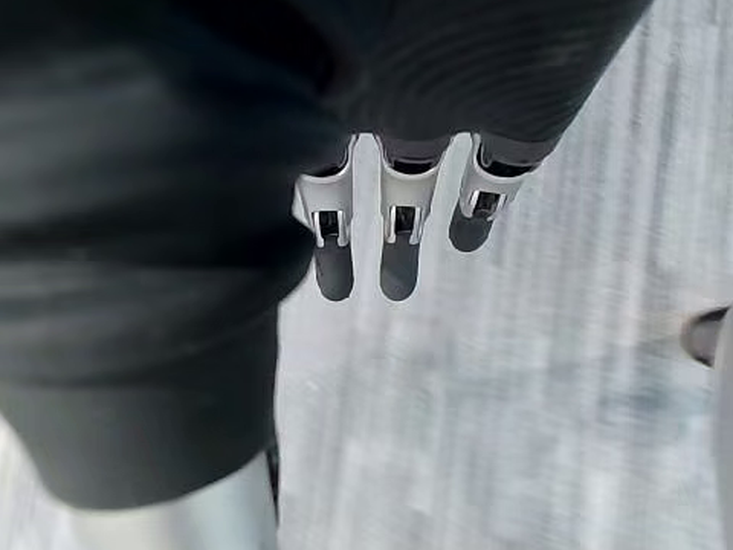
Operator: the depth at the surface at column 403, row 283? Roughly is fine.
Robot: 7 in from the camera.
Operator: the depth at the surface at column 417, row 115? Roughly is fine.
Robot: 3 in from the camera.
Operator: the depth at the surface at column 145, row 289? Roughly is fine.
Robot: 2 in from the camera.
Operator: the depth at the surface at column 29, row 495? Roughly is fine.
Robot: 27 in from the camera.
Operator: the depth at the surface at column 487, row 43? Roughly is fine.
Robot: 3 in from the camera.
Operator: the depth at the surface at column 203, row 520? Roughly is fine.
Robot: 2 in from the camera.
